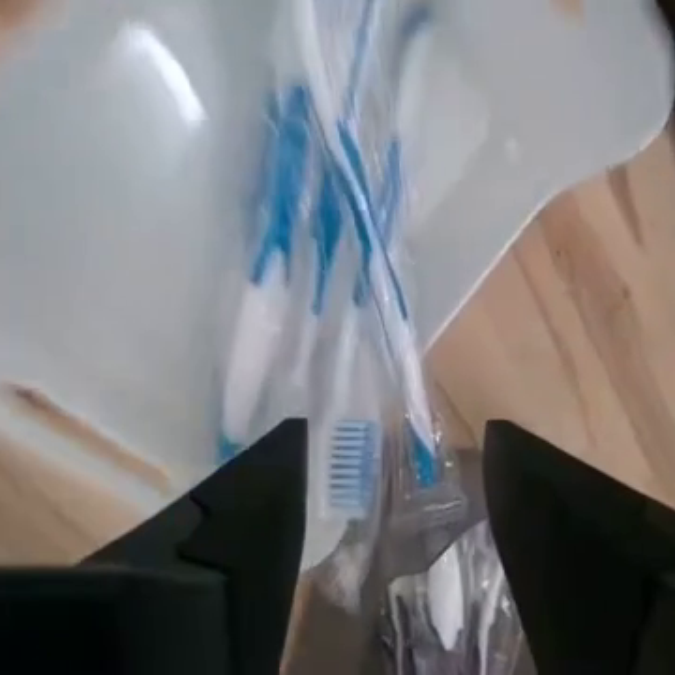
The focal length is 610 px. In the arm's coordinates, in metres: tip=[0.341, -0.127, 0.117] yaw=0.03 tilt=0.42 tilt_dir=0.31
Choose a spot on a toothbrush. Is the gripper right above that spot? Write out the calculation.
Toothbrush: pixel (267, 291)
Spot straight below the gripper: (265, 338)
Gap right in the image ≈ 0.001 m
Gap up in the image ≈ 0.014 m
Image right, in the arm's axes = (cos(yaw), sin(yaw)) = (cos(0.03), sin(0.03)) = (1.000, 0.030)
Image up, in the arm's axes = (-sin(yaw), cos(yaw)) = (-0.030, 1.000)
Move = gap right × image right + gap up × image up = 0.001 × (1.000, 0.030) + 0.014 × (-0.030, 1.000) = (0.001, 0.014) m
New position = tip + move = (0.341, -0.127) + (0.001, 0.014) = (0.342, -0.113) m
Distance to move = √(0.001² + 0.014²) = 0.014 m
Lined up (within 0.02 m)? 0.014 < 0.02, so yes
